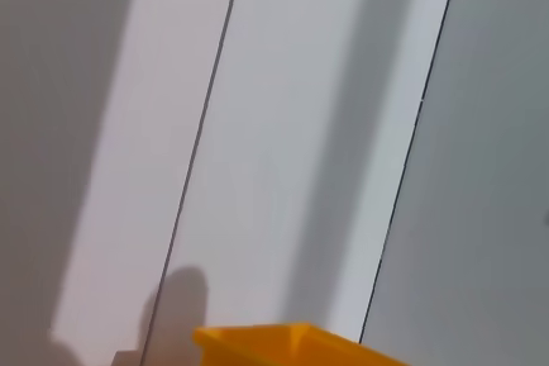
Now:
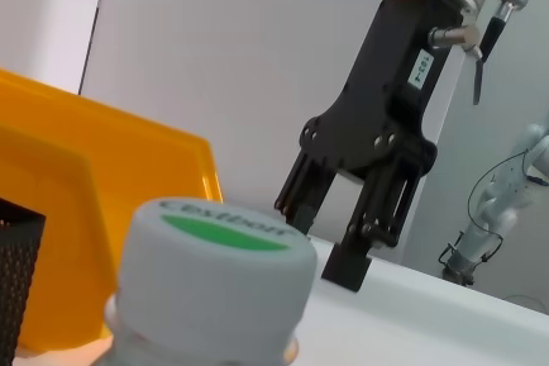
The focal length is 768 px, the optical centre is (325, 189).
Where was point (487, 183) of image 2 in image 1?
out of view
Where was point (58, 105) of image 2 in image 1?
[361, 363]
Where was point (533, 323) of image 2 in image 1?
out of view
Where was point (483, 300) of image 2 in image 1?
out of view
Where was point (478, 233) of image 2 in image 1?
out of view
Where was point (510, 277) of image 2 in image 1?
out of view
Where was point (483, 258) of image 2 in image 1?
out of view
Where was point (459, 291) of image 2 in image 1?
out of view
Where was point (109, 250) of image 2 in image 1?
out of view
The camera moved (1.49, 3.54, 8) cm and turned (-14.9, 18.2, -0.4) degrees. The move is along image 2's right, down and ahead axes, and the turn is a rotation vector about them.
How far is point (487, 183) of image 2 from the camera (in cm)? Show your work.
In image 1: out of view, so can't triangulate
Depth ≈ 202.5 cm
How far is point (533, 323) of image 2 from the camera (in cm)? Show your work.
In image 1: out of view, so can't triangulate
Depth ≈ 73.1 cm
